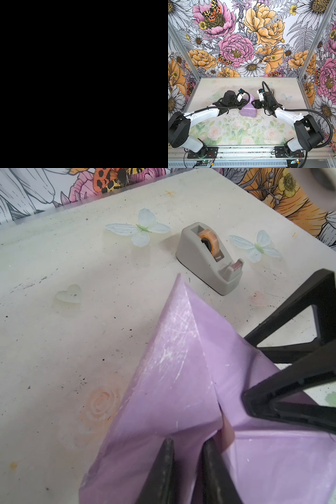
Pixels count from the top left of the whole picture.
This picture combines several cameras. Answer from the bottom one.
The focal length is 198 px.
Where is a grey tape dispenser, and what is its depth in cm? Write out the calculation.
Position in the image: (209, 259)
Edges: (181, 233), (239, 281)
Size in the image = sqrt((239 - 181)^2 + (281 - 233)^2) = 75 px
Actual size ≈ 12.2 cm
Distance from the camera = focal length * actual size / size in the image = 198 * 12.2 / 75 = 32.2 cm
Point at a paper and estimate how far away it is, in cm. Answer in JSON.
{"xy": [179, 356], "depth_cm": 10.6}
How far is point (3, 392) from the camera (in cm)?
21.3
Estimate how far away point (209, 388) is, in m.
0.103
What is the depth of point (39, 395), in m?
0.218
